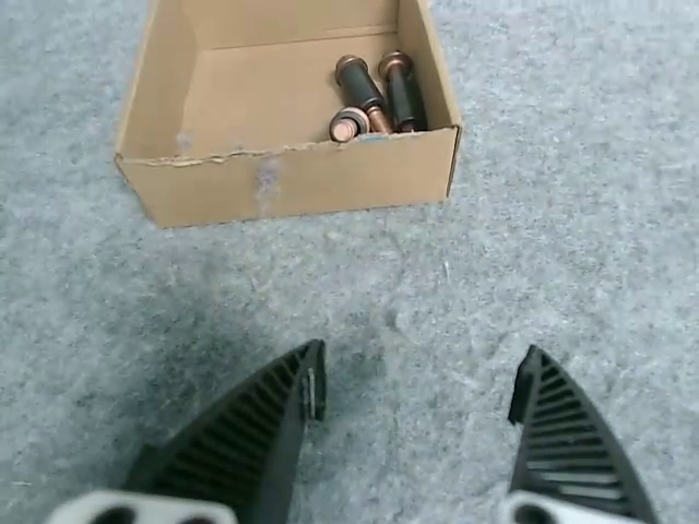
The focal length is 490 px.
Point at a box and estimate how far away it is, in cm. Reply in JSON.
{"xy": [284, 181], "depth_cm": 22.7}
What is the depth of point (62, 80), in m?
0.322
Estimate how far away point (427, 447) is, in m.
0.187
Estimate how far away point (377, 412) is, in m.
0.195
